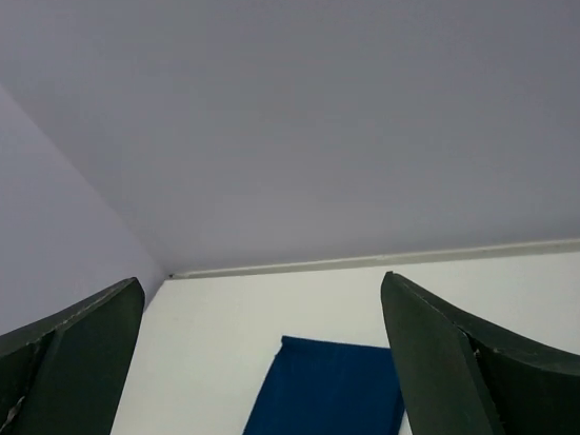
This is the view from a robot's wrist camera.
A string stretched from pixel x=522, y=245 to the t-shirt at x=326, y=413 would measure 43.7cm.
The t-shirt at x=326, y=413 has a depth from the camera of 62.3cm.
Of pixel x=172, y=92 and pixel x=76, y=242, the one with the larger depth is pixel x=76, y=242.
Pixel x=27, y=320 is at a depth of 82.5cm.
